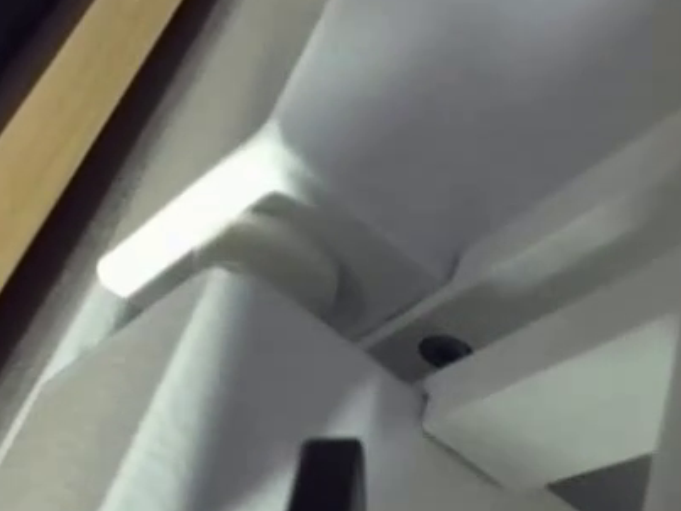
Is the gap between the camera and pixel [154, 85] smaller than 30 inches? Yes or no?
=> Yes
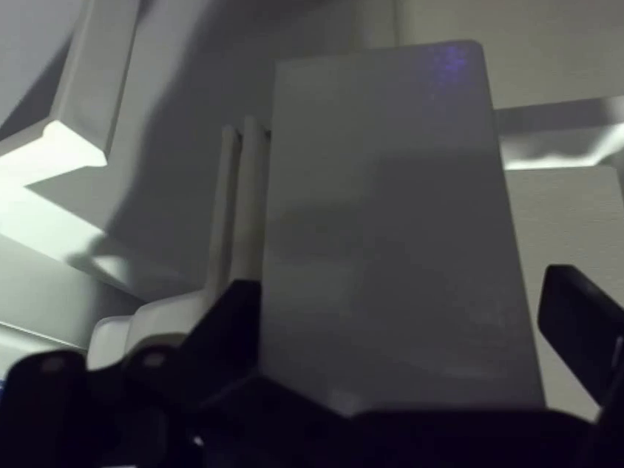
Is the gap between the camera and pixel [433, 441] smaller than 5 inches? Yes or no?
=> Yes
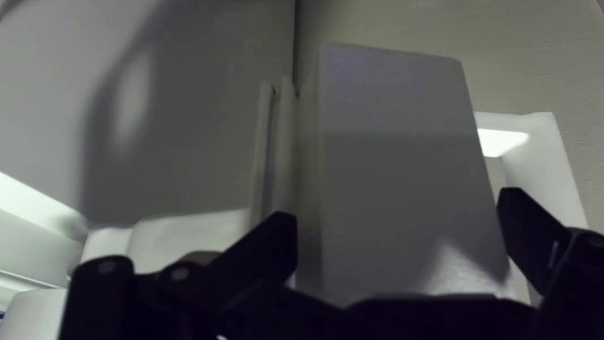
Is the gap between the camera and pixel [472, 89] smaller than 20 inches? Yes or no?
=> No
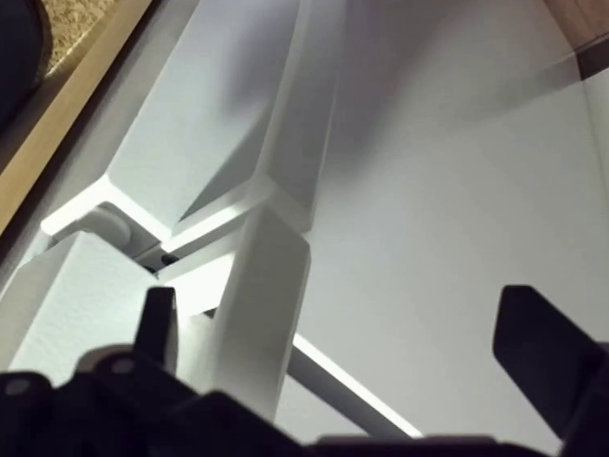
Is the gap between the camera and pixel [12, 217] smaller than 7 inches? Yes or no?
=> No
